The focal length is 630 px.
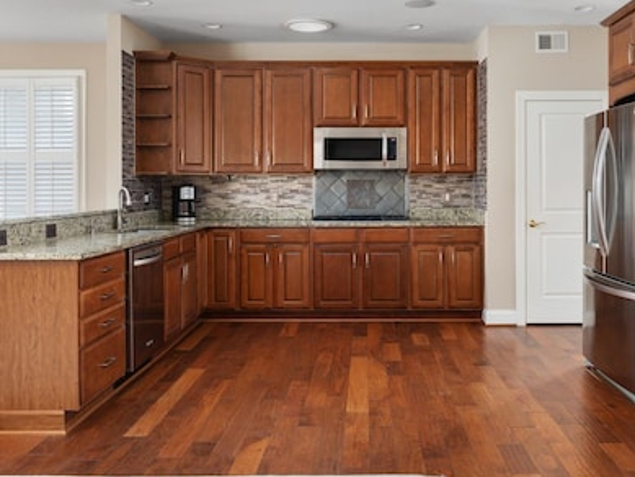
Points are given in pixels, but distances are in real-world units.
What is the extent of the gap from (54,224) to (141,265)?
0.58m

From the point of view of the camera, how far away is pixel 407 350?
4647 mm

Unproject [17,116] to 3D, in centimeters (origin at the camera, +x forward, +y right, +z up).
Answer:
(626, -287, 118)

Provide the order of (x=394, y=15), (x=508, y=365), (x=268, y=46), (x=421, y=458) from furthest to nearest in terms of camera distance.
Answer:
(x=268, y=46), (x=394, y=15), (x=508, y=365), (x=421, y=458)

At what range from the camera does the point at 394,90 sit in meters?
5.63

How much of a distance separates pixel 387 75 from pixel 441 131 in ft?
2.30

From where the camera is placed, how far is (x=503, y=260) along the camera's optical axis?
538cm

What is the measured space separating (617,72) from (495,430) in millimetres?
2305

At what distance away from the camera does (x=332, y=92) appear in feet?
18.7

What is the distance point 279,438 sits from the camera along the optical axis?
3046 mm

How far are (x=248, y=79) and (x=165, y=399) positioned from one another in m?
3.15

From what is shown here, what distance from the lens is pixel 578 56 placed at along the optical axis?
5.19 metres

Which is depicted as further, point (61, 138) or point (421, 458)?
point (61, 138)

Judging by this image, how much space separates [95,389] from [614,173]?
3020 millimetres

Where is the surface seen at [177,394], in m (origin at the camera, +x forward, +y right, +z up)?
(3.74, -0.79, -0.88)

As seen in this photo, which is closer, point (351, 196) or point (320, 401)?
point (320, 401)

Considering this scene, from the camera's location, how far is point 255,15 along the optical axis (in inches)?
198

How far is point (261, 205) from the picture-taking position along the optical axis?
625 cm

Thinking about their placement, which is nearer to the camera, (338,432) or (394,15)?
(338,432)

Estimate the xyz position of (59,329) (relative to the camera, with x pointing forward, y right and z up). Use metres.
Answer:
(3.23, -1.24, -0.43)

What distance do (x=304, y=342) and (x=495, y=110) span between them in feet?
8.19

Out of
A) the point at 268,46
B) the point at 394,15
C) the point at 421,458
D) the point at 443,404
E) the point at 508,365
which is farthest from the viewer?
the point at 268,46

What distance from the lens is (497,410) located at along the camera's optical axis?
131 inches
